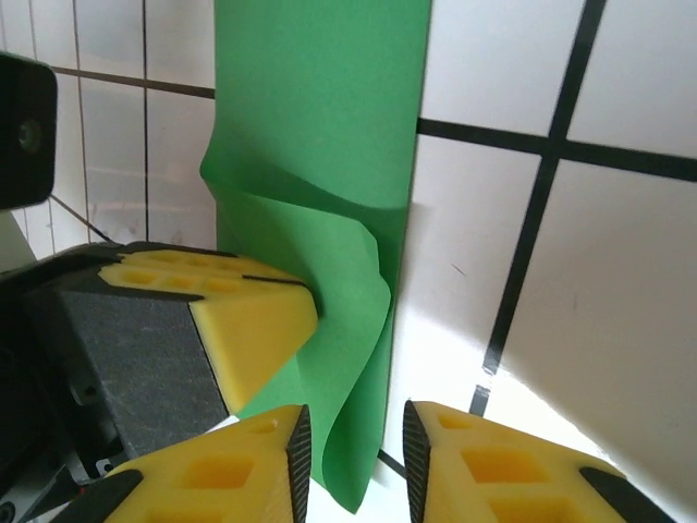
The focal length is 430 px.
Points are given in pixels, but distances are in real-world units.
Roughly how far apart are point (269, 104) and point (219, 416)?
0.103 metres

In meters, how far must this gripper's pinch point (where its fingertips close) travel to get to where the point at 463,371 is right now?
0.035

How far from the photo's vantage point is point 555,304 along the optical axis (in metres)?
0.093

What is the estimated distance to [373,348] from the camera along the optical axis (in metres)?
0.131

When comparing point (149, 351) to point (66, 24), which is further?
point (66, 24)

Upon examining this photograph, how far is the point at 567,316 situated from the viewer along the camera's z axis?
0.092 m

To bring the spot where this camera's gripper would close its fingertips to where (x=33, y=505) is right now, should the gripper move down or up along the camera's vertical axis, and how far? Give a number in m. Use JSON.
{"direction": "down", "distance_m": 0.032}

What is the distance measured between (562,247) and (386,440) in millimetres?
82

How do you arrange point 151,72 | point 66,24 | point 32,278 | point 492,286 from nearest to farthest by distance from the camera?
point 492,286, point 32,278, point 151,72, point 66,24

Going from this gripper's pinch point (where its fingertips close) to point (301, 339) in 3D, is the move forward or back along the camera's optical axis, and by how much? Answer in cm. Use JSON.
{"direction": "forward", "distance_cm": 4.2}

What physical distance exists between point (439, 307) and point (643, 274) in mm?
47

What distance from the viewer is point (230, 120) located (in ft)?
0.545

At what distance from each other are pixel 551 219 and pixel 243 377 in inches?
3.48

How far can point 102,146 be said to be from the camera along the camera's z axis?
26.3 cm

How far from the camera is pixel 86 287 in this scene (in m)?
0.114

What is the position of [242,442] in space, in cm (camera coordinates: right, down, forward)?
(-1.8, 3.0, 7.2)

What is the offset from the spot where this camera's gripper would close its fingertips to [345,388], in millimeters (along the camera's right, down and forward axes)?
(-3, 6, 48)

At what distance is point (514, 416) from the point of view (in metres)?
0.104

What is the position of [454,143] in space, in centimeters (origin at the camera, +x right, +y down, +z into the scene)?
(2.6, -3.0, 10.4)

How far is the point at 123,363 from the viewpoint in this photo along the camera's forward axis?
0.377ft

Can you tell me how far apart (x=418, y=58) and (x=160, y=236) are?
17.0 centimetres

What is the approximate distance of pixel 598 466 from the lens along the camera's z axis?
2.48 inches

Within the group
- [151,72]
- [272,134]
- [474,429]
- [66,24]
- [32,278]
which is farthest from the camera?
[66,24]

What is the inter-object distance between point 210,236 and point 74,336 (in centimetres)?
8.3

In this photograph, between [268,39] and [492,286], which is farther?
[268,39]

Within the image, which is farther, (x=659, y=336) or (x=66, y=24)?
(x=66, y=24)

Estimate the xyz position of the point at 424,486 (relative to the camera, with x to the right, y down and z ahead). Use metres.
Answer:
(0.014, 0.041, 0.079)
